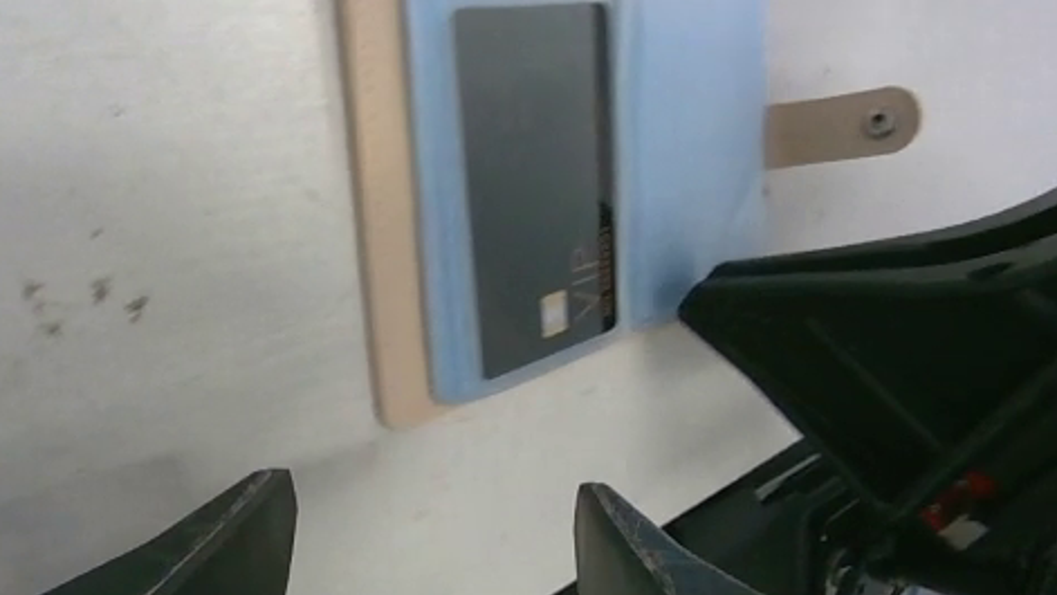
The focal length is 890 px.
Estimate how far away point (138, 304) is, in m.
0.163
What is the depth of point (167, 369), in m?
0.170
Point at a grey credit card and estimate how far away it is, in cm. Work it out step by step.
Pixel: (532, 66)
Edge pixels: (528, 8), (553, 353)
Span in pixels = √((553 − 528)² + (353 − 8)²) = 346 px
True span ≈ 8.5 cm
Distance = focal length × true span / span in pixels = 890 × 8.5 / 346 = 21.9 cm
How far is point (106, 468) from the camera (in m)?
0.165
